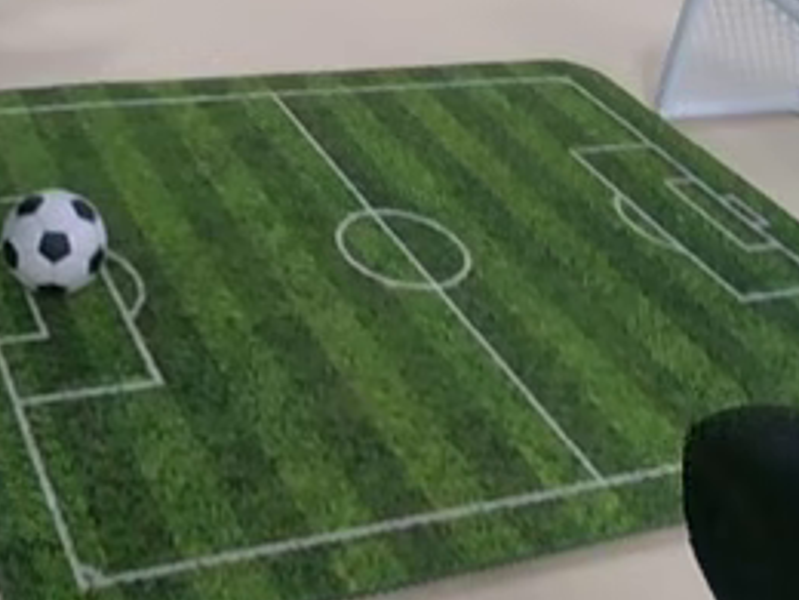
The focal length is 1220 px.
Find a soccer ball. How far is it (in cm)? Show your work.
Location: (53, 235)
Opposite edges: (4, 240), (106, 240)
Span in the image = 106 − 4 = 102 px
Real span ≈ 2.2 cm
Depth = focal length × real span ÷ span in the image = 1220 × 2.2 ÷ 102 = 26.3 cm
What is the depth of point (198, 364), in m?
0.259
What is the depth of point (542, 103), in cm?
38.8
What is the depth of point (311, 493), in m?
0.231
